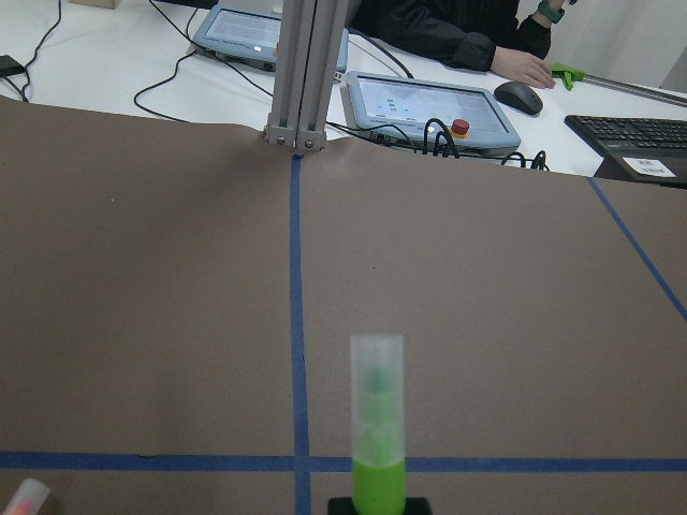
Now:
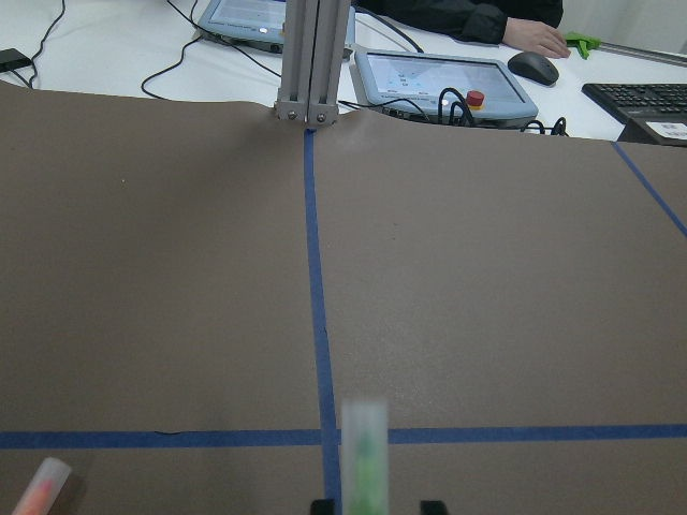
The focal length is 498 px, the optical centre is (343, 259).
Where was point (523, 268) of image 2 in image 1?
[496, 301]
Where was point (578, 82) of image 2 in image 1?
[561, 113]
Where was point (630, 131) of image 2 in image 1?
[607, 165]
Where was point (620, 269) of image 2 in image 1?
[589, 305]
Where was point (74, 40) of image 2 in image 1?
[69, 49]
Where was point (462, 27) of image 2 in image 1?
[452, 53]
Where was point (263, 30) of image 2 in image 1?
[257, 48]
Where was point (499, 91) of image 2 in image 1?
[484, 120]
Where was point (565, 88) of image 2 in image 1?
[548, 119]
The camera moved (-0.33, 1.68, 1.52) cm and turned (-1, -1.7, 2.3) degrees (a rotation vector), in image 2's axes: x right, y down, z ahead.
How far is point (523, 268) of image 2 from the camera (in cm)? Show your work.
In image 1: (496, 301)
Lens distortion: small
Corrected for the turn = (496, 301) rotated by (1, 1.7, -2.3) degrees = (514, 286)
Disparity in y = 286 - 268 = 18 px
Pixels from centre = 286 - 259 = 27 px
Depth = (focal length * move down - pixels from centre * move ahead) / disparity = (498 * 1.68 - 27 * 1.52) / 18 = (836.64 - 41.04) / 18 = 795.6 / 18 = 44.2 cm
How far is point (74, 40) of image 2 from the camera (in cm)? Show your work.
In image 1: (69, 49)
Lens distortion: small
Corrected for the turn = (69, 49) rotated by (1, 1.7, -2.3) degrees = (78, 53)
Disparity in y = 53 - 40 = 13 px
Pixels from centre = 53 - 259 = -206 px
Depth = (focal length * move down - pixels from centre * move ahead) / disparity = (498 * 1.68 - (-206) * 1.52) / 13 = (836.64 - (-313.12)) / 13 = 1149.76 / 13 = 88.4 cm
